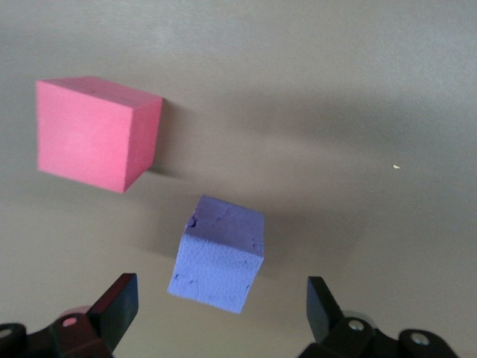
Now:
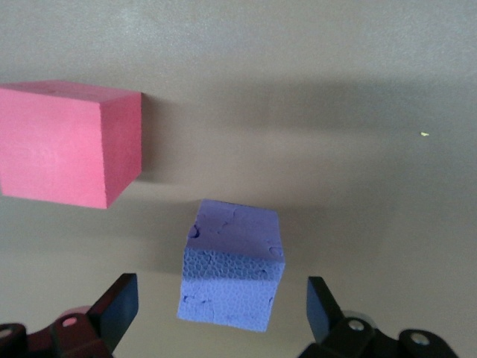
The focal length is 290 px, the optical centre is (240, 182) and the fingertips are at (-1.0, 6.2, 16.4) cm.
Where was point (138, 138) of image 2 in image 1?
[154, 136]
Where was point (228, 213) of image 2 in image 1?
[222, 210]
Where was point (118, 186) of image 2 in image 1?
[134, 175]
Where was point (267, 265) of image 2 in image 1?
[249, 257]
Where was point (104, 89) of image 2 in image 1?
[133, 91]
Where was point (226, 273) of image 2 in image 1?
[214, 260]
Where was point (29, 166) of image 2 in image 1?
[65, 150]
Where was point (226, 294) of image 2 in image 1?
[211, 278]
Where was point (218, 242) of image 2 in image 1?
[210, 233]
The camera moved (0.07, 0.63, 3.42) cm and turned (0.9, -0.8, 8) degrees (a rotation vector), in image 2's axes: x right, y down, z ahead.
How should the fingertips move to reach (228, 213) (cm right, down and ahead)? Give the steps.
In image 1: (222, 210)
Lens distortion: small
Without the rotation = (222, 210) rotated by (-0.9, 0.8, -8) degrees = (230, 217)
Disparity in y = 217 − 213 = 4 px, too small to triangulate
Depth ≈ 21.0 cm
Right of the camera = (x − centre x) × depth / focal length = (228 − 240) × 21.0 / 290 = -0.9 cm
Down from the camera = (y − centre y) × depth / focal length = (213 − 182) × 21.0 / 290 = 2.2 cm
From the fingertips = (right, down, depth) − fingertips = (-0.9, 2.2, 21.0) − (-1.0, 6.2, 16.4) = (0.1, -4.0, 4.6) cm
Is that point where the fingertips would close? no
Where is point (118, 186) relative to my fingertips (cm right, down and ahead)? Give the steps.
In image 1: (134, 175)
Lens distortion: small
Without the rotation = (134, 175) rotated by (-0.9, 0.8, -8) degrees = (139, 194)
Disparity in x = 139 − 118 = 21 px
Pixels from centre = 139 − 240 = -101 px
Depth = (focal length × move right − pixels from centre × move ahead) / disparity = (290 × 0.07 − (-101) × 3.42) / 21 = (20.3 − (-345.42)) / 21 = 365.72 / 21 = 17.4 cm
Right of the camera = (x − centre x) × depth / focal length = (118 − 240) × 17.4 / 290 = -7.3 cm
Down from the camera = (y − centre y) × depth / focal length = (186 − 182) × 17.4 / 290 = 0.2 cm
From the fingertips = (right, down, depth) − fingertips = (-7.3, 0.2, 17.4) − (-1.0, 6.2, 16.4) = (-6.3, -6.0, 1.0) cm
Is that point where the fingertips would close? no
